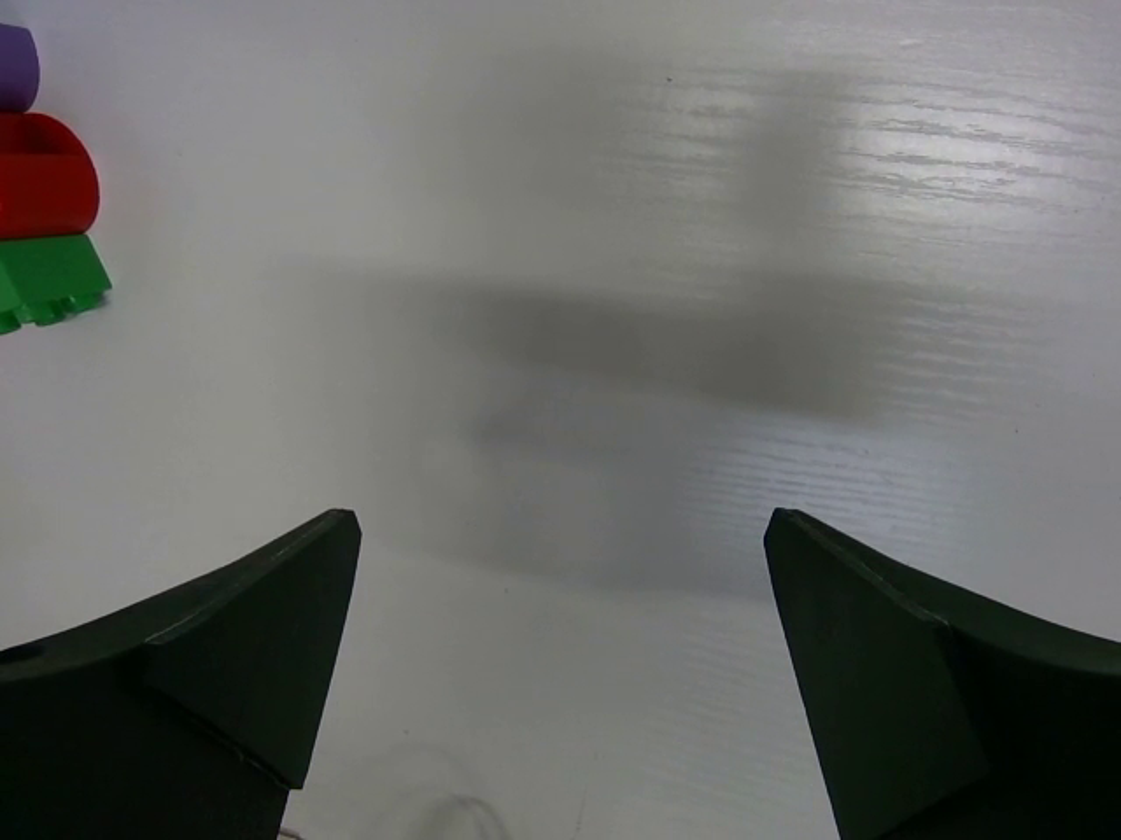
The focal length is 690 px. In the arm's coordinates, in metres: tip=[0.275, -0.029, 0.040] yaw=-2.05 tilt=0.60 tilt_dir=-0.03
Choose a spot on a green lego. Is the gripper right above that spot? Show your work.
Green lego: at (49, 279)
Going straight down, the gripper lands at: (617, 442)
Offset right in the picture: about -0.176 m
Offset up in the picture: about 0.045 m
Picture right, in the arm's axes = (cos(yaw), sin(yaw)) = (cos(-2.05), sin(-2.05)) = (-0.461, -0.887)
Picture up, in the arm's axes = (-sin(yaw), cos(yaw)) = (0.887, -0.461)
Move = offset right * picture right + offset up * picture up = -0.176 * (-0.461, -0.887) + 0.045 * (0.887, -0.461) = (0.121, 0.135) m
Goal = tip + move = (0.275, -0.029) + (0.121, 0.135) = (0.396, 0.106) m
Distance to move = sqrt(0.121^2 + 0.135^2) = 0.181 m
Lined up (within 0.02 m)? 0.181 >= 0.02, so no
